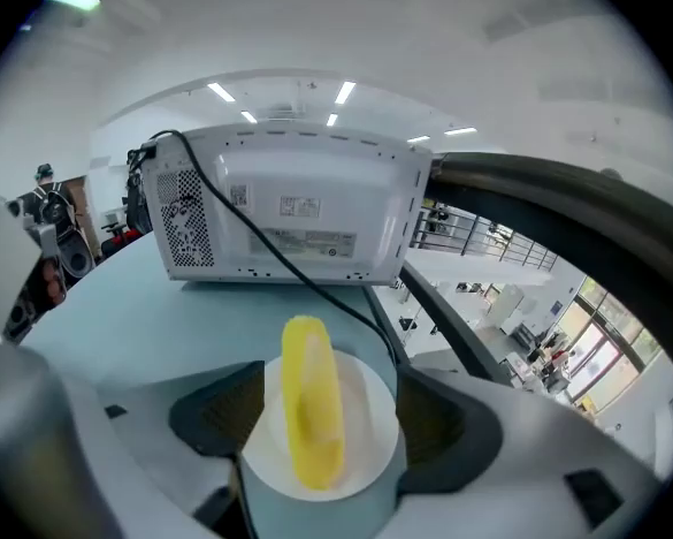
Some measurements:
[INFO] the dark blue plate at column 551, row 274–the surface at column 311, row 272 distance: Not found.
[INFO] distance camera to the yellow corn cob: 11.8 centimeters.
